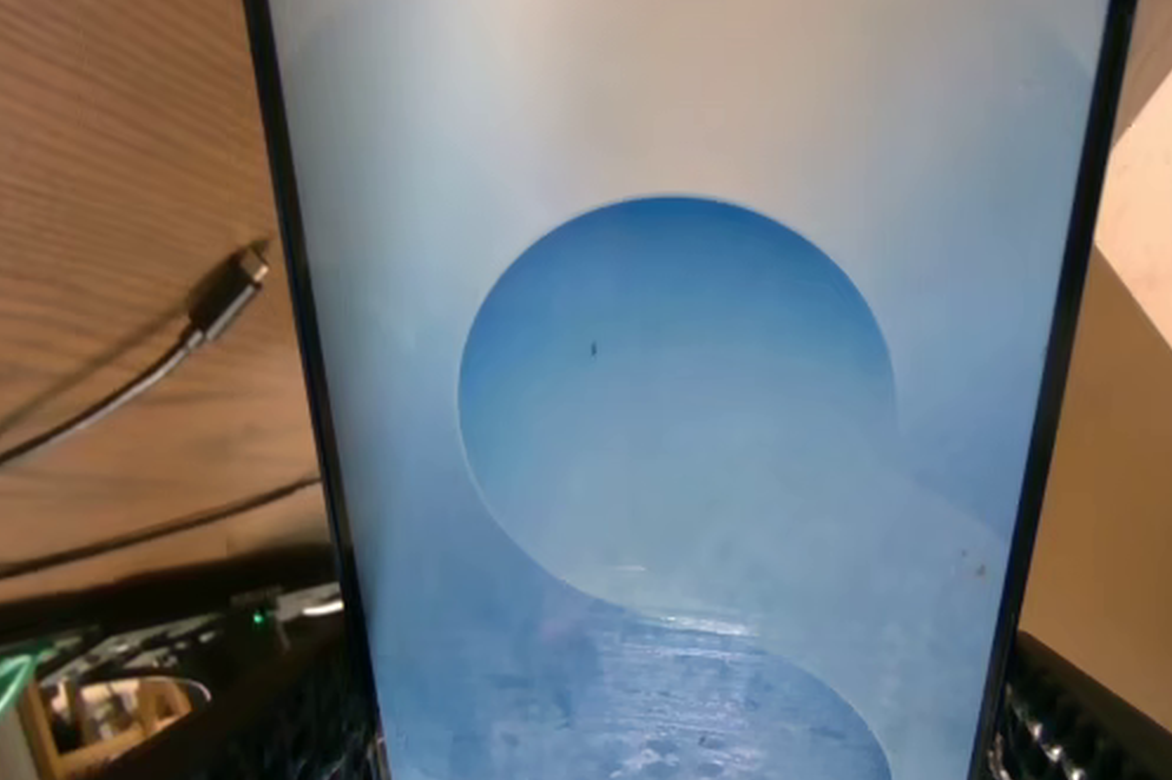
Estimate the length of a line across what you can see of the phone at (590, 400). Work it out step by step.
Actual size ~ 7.4 cm
Opposite edges: (312, 400), (1059, 400)
Size in pixels = 1059 - 312 = 747 px
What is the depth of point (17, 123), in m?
0.15
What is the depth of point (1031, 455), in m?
0.08
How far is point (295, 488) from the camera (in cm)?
43.0
